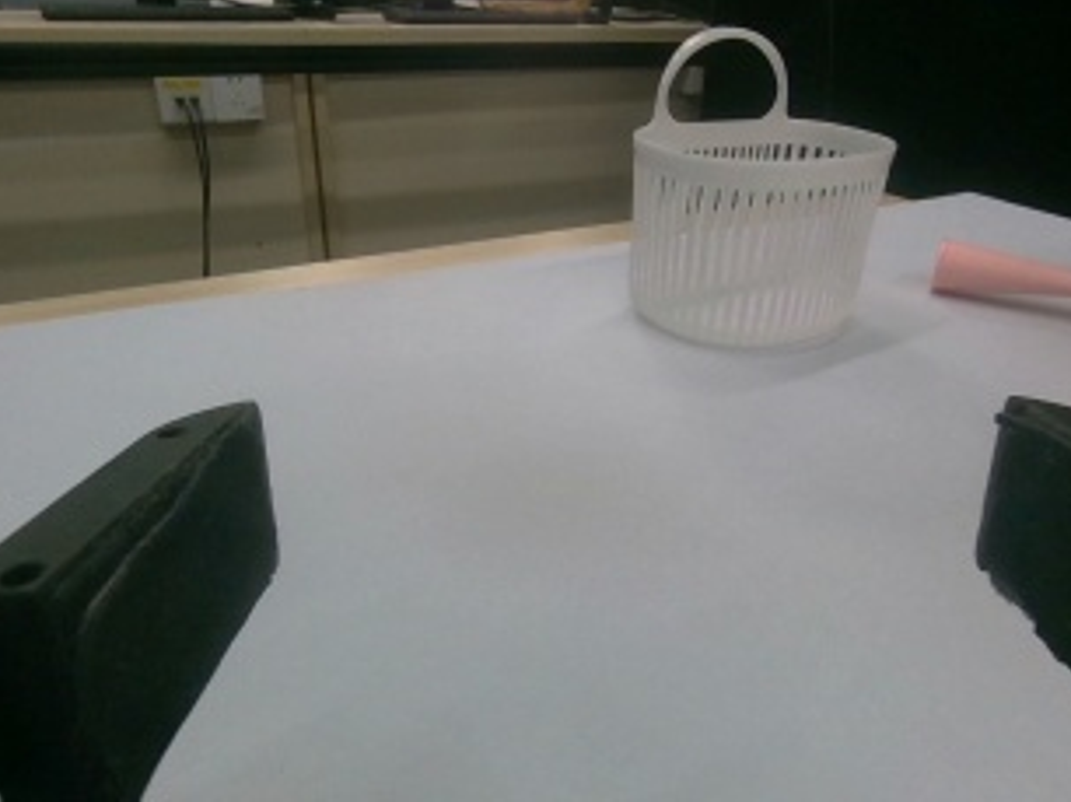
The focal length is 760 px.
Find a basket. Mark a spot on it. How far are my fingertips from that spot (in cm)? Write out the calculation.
Where the fingertips would meet: at (616, 432), depth ≈ 11.4 cm
Basket: at (754, 229), depth ≈ 34.3 cm
Ahead = object depth − fingertip depth = 34.3 − 11.4 = 22.9 cm
Right of the fingertips ≈ 8.2 cm
Down from the fingertips ≈ -7.7 cm
Total distance = √(ahead² + right² + down²) = √(22.9² + 8.2² + (-7.7)²) = 25.5 cm
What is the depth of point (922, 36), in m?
1.230
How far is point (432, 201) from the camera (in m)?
1.576
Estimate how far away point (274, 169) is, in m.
1.396
